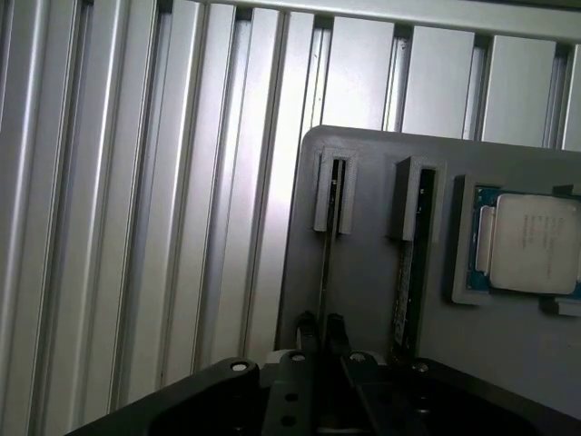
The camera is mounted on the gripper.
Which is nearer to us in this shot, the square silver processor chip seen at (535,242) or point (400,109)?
square silver processor chip seen at (535,242)
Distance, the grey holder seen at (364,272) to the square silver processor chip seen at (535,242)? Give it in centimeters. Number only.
7.4
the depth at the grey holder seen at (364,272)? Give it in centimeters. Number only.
16.7
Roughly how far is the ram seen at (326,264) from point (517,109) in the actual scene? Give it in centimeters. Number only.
12.2
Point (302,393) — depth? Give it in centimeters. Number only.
8.6
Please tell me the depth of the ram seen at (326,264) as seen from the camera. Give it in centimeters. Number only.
16.6
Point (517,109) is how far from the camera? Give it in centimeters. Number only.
17.4
